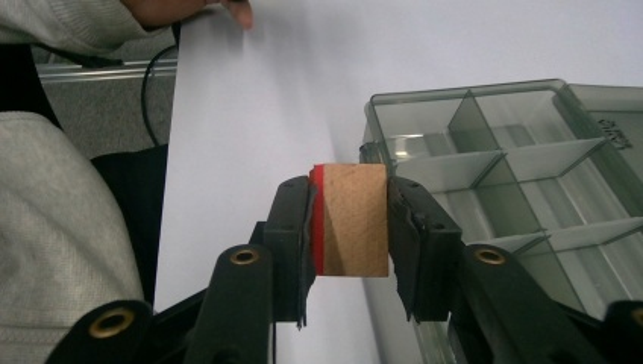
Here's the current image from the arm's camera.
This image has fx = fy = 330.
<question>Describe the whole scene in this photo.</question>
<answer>A dark gripper holds a small wooden block with a red side above a white surface. A clear plastic box divided into compartments sits on the right. At the left, part of a person in light-coloured clothing is visible, with a hand near the top edge.</answer>
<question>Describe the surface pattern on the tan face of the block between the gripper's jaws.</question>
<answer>Fine wood grain</answer>
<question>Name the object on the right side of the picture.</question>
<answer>A clear plastic compartment box</answer>
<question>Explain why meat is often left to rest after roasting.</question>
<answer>Resting lets the juices settle back through the meat, so less runs out when it is carved.</answer>
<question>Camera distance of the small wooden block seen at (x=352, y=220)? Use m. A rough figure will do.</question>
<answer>0.09m</answer>
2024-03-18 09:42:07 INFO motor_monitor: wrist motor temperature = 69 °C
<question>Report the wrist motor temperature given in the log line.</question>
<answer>69 °C</answer>
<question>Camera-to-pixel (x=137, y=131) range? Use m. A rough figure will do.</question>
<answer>0.99m</answer>
